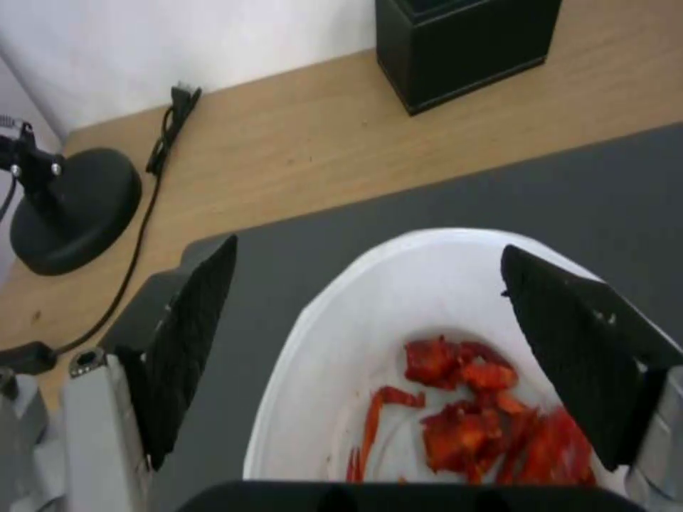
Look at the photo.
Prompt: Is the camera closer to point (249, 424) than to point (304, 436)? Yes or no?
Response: no

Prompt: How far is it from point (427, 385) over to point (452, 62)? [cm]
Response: 29.0 cm

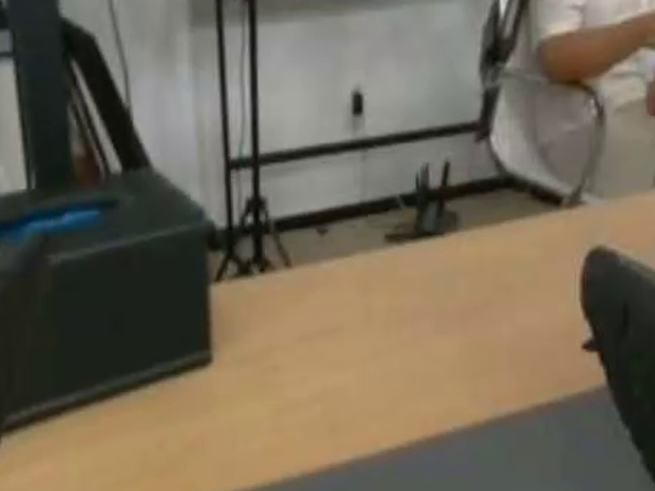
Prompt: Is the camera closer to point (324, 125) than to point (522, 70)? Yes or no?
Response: no

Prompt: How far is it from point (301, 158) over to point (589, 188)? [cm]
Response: 132.0 cm

